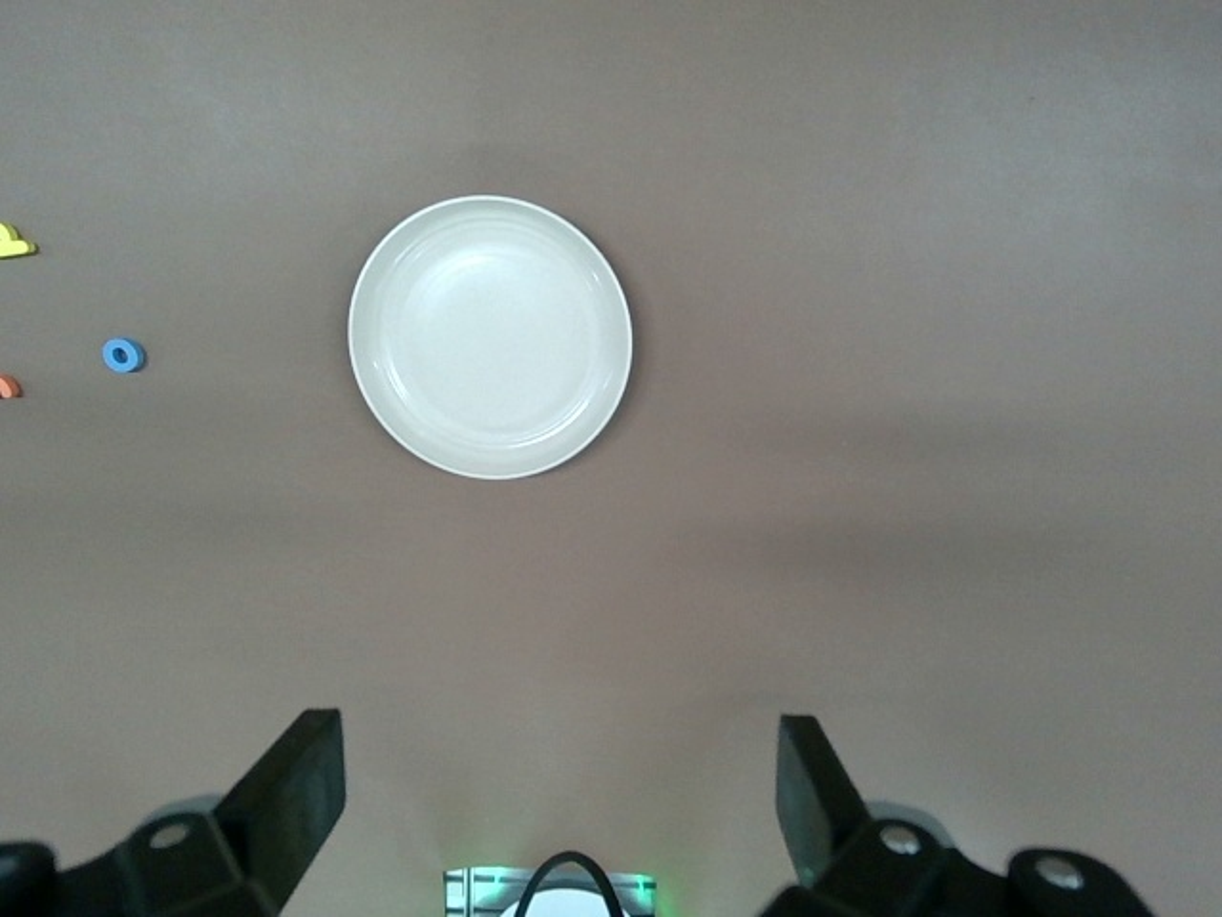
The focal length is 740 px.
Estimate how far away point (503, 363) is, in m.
0.541
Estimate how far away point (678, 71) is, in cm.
49.1
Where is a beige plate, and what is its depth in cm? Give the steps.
Pixel: (493, 339)
Opposite edges: (490, 195), (490, 480)
Size in the image = 480 - 195 = 285 px
Real size ~ 20.0 cm
Distance from the camera = focal length * real size / size in the image = 740 * 20.0 / 285 = 51.9 cm
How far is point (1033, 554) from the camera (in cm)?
59.2
